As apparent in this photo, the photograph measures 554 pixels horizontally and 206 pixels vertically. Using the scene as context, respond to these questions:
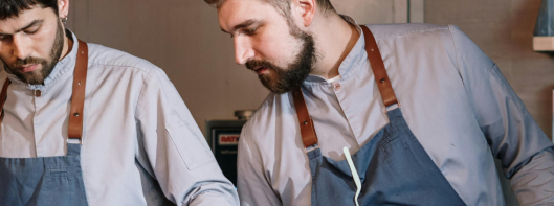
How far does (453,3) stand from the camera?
3.24 meters

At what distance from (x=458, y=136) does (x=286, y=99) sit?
343 millimetres

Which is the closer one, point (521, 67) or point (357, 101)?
point (357, 101)

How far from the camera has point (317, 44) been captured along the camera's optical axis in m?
1.86

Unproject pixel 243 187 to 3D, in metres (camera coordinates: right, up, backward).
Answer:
(-0.07, -0.17, -1.96)

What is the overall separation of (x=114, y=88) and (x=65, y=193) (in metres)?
0.23

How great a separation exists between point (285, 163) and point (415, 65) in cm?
32

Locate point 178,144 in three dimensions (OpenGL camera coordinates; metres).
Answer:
(-0.19, -0.08, -1.85)

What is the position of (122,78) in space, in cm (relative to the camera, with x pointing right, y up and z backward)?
(-31, 5, -194)

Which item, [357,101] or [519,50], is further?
[519,50]

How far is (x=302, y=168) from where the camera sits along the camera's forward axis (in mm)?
1879

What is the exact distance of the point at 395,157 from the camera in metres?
1.82

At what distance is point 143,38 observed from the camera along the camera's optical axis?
3.44m

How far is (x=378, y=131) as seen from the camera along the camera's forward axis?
1861 millimetres

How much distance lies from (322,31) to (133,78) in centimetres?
38

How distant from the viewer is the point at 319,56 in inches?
73.6

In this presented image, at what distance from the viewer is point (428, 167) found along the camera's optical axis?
5.98ft

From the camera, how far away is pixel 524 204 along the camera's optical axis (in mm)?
1882

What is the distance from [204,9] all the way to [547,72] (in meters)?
1.17

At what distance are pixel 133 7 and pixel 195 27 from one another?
0.77 feet

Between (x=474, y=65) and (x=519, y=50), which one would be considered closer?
(x=474, y=65)
